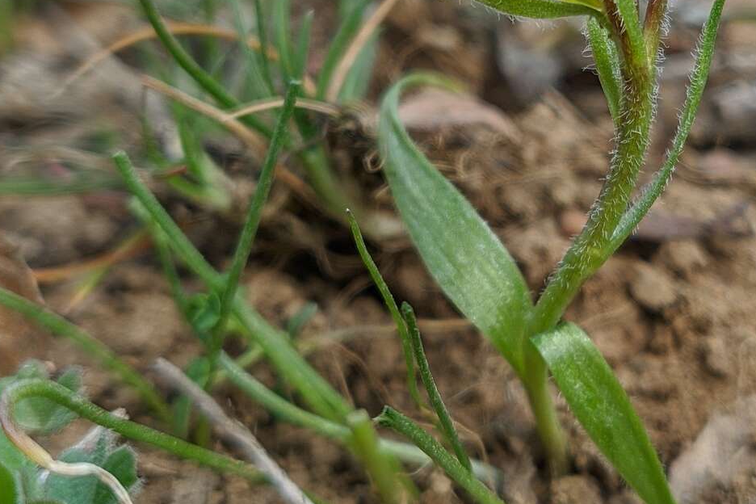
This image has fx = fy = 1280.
Question: How wide does the hand have to open to take the green leaf at <454, 239>, in cm? Answer in JSON.
Answer: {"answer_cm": 0.6}

Question: Let me know the depth of the yellow flowering plant. (Unit: cm) Answer in JSON.
Answer: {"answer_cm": 9.1}

